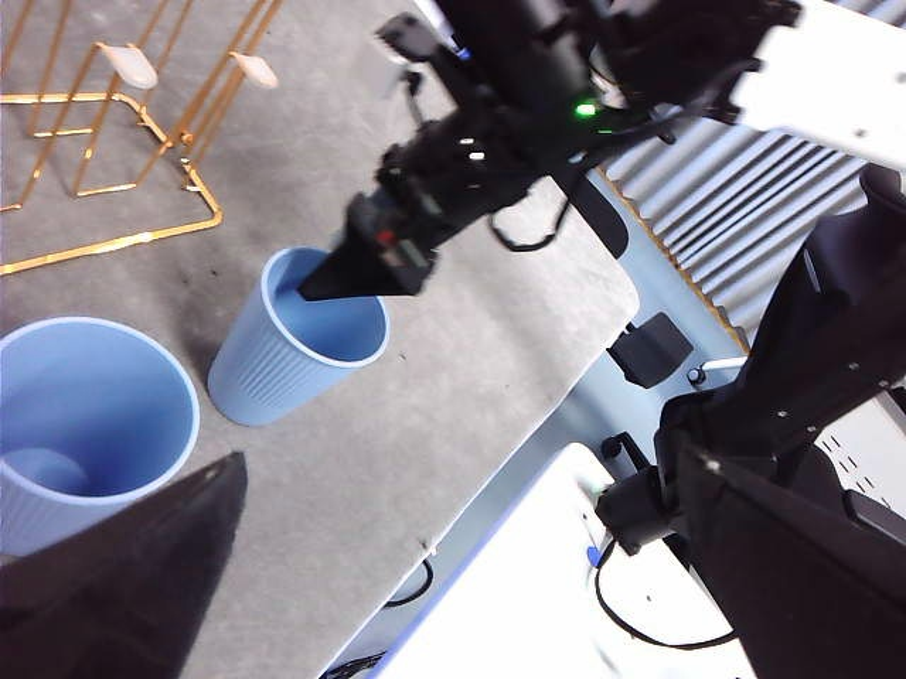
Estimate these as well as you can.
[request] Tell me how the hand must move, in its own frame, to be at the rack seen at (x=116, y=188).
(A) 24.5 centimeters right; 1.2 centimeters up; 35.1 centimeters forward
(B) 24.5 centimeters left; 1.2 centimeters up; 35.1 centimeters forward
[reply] B
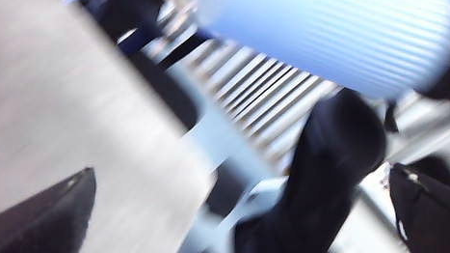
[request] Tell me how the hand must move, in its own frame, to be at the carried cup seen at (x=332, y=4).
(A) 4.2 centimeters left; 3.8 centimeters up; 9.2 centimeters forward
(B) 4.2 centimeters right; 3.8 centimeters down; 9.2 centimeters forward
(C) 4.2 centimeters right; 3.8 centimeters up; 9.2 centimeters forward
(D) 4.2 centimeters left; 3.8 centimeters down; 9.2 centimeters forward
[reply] C
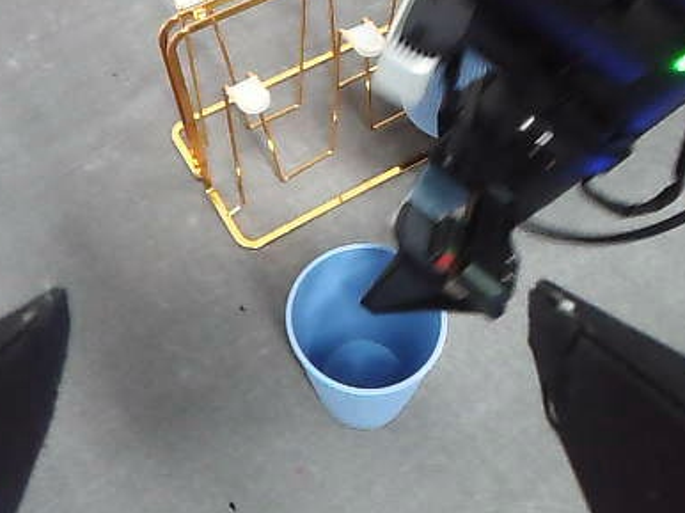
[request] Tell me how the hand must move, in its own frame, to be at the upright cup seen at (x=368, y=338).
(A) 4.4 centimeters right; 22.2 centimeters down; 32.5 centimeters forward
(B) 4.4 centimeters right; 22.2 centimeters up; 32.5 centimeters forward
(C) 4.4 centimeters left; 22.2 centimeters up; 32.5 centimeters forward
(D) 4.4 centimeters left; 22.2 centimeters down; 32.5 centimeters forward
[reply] A
